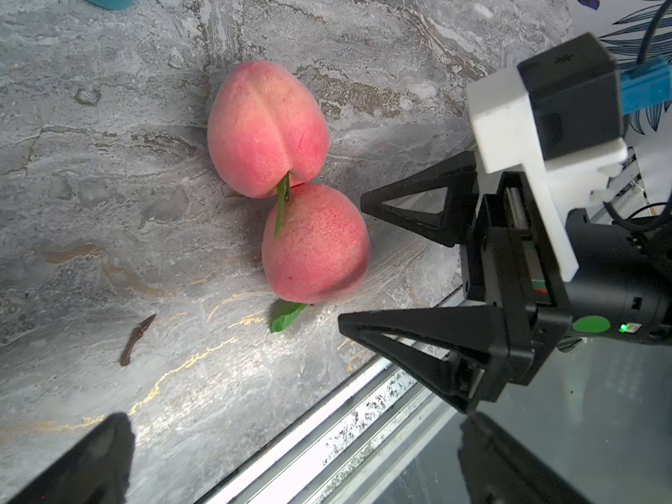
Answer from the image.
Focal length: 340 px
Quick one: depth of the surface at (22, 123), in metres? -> I'd say 0.177 m.
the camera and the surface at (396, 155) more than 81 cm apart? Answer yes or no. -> no
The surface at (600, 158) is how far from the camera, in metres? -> I'd estimate 0.144 m.
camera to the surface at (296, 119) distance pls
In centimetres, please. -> 19.3 cm, roughly.
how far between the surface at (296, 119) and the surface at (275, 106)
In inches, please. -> About 0.5 in apart.
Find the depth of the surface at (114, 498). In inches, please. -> Looks like 3.3 in.
